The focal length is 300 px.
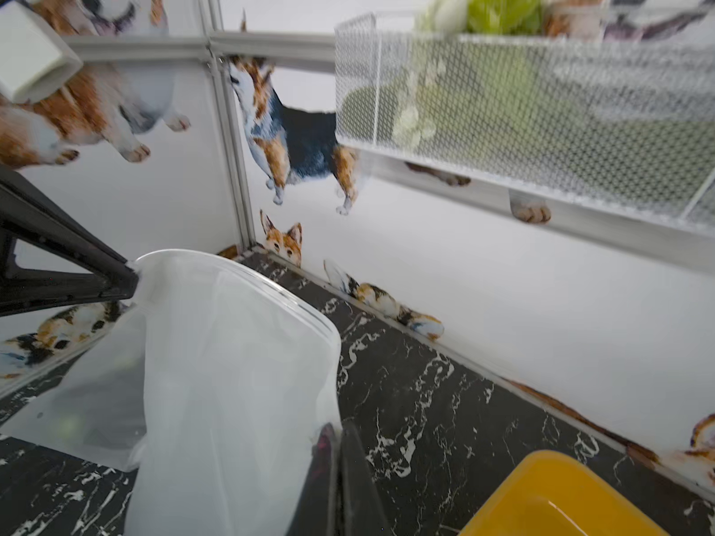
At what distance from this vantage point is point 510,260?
444 millimetres

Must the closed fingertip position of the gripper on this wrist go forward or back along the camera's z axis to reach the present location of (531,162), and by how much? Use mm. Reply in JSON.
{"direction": "forward", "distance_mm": 176}

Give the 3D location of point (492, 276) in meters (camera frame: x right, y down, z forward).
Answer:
(0.204, 0.013, 0.469)

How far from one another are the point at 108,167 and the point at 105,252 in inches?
19.42

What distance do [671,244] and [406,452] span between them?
0.382 metres

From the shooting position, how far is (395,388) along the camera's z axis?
19.10 inches

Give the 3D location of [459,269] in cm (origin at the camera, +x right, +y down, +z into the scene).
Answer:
(16.3, 0.2, 49.6)

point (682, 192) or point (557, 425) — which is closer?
point (682, 192)

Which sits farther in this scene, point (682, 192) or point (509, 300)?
point (509, 300)

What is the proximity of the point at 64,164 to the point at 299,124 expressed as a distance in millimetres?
385

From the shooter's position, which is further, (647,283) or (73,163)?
(73,163)

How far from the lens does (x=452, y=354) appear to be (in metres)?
0.552

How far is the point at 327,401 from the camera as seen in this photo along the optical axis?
0.099 m

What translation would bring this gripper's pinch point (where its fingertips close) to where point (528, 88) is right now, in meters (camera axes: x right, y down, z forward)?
(0.139, -0.184, 0.152)

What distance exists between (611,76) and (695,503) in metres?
0.497

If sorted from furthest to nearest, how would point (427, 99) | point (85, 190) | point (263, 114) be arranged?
1. point (263, 114)
2. point (85, 190)
3. point (427, 99)

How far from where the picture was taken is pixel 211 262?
164 millimetres

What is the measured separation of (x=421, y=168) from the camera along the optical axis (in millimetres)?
464

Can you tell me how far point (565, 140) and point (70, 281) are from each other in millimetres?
350

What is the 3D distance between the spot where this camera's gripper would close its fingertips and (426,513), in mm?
356

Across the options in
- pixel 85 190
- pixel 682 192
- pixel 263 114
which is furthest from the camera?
pixel 263 114

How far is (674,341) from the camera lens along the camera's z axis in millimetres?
376

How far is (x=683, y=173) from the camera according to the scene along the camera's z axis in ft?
0.744

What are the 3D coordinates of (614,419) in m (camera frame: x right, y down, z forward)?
(0.375, 0.207, 0.456)

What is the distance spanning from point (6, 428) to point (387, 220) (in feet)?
2.025

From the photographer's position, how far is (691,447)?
0.415 meters

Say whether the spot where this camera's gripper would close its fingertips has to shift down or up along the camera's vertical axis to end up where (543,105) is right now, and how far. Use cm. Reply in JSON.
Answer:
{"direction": "up", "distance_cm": 17.2}
